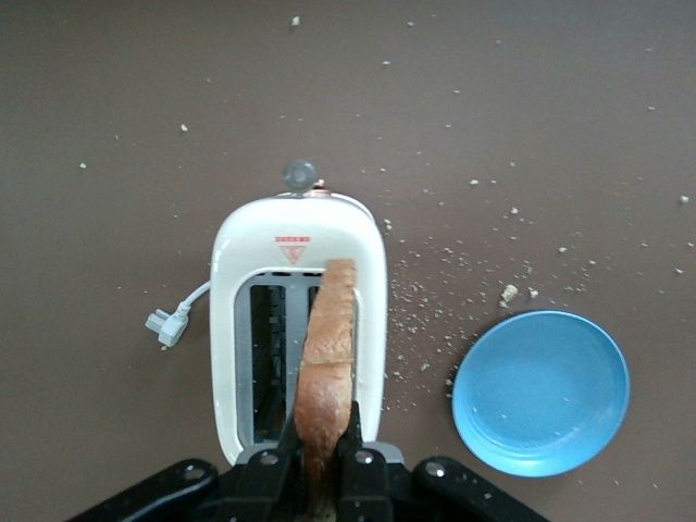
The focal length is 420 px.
relative depth the spot at pixel (252,106) wrt the slice at pixel (327,371) ... 0.281m
the spot at pixel (656,340) camera distance ... 0.480m
depth to the spot at pixel (653,58) ... 0.427m
real distance the spot at pixel (495,424) to the slice at pixel (327,371) ... 0.413m
